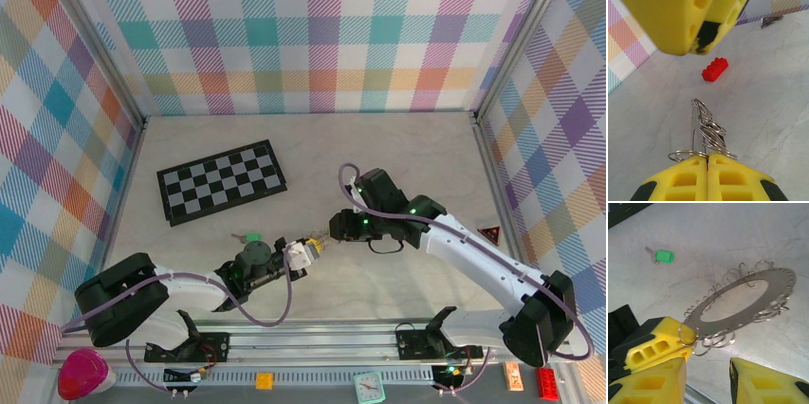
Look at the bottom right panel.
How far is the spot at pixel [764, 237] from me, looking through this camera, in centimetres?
23.5 centimetres
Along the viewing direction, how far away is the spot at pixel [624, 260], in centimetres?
39.8 centimetres
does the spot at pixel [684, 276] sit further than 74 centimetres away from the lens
No
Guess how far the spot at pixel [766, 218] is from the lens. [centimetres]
23.3 centimetres
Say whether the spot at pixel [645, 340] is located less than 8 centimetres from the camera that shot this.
No
